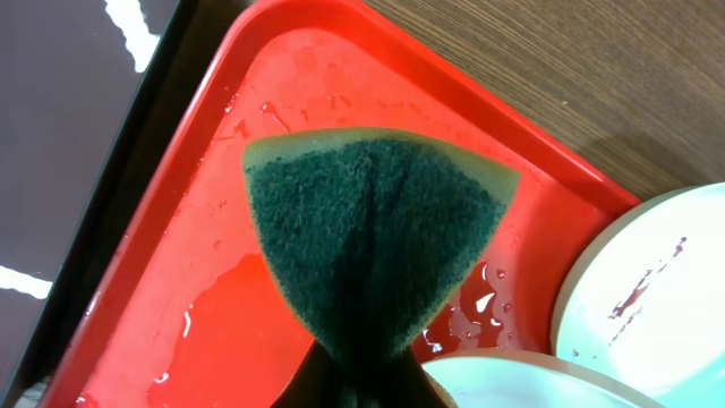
The camera sees point (662,332) at a depth of 26.2 cm.
The camera sees point (291,60) at a depth of 18.9 cm.
The camera sees point (588,117) at a depth of 23.2 cm.
The camera sees point (49,58) at a depth of 16.9 cm.
The camera sees point (619,99) at a depth of 23.4 cm.
